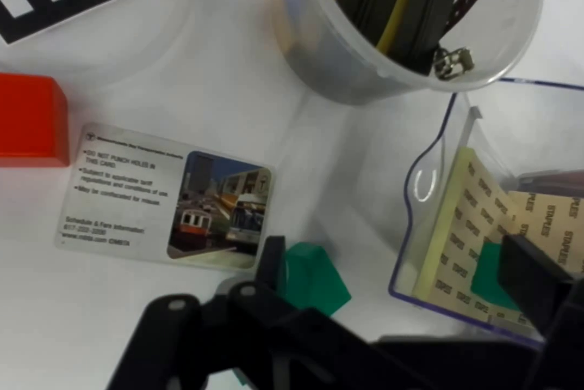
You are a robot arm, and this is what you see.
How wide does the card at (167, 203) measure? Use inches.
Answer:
about 2.1 in
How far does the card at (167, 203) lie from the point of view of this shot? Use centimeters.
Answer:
about 18.1 cm
